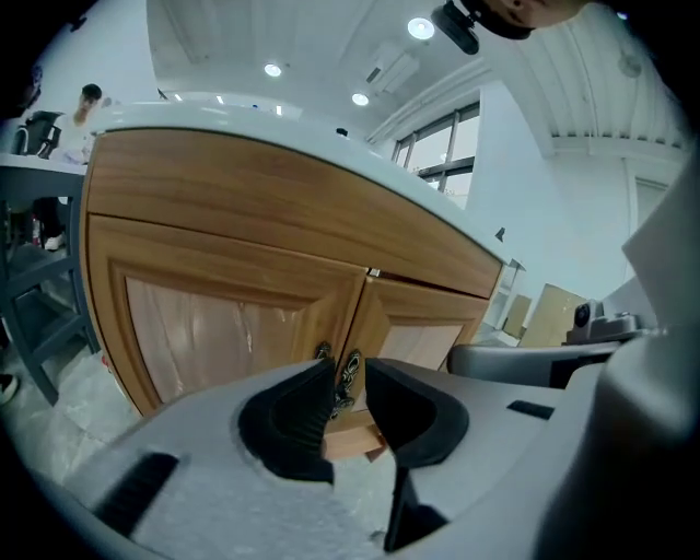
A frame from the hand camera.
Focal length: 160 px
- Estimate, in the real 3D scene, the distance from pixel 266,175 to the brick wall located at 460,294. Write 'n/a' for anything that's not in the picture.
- n/a
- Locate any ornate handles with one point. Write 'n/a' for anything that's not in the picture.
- 353,366
